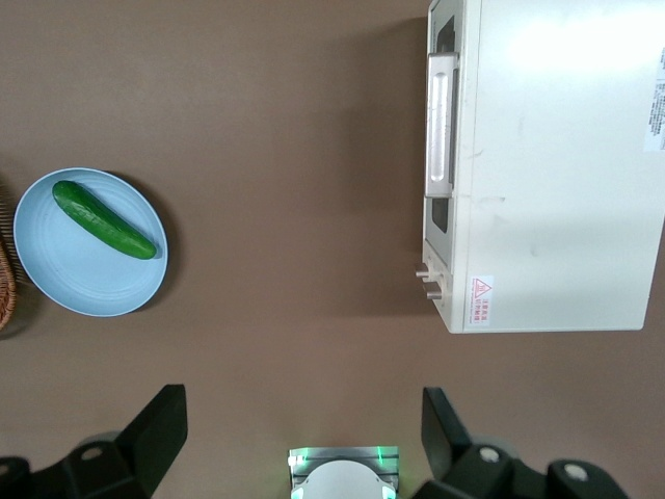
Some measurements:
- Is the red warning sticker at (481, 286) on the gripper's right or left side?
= right
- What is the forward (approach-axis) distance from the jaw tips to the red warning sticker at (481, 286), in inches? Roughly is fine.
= 10
